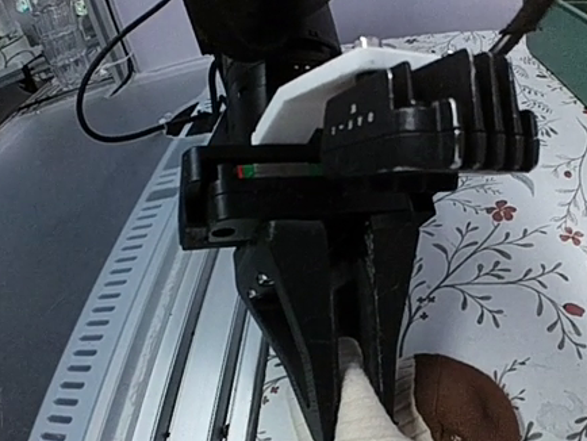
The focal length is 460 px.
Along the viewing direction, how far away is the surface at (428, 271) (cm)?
Approx. 23.7 cm
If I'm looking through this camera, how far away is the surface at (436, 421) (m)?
Approx. 0.155 m
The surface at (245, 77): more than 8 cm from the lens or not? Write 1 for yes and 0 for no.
1
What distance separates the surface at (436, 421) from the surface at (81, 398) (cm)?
Approx. 18.2 cm
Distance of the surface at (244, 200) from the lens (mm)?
Approx. 142 mm
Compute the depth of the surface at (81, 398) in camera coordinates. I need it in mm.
Approx. 220 mm
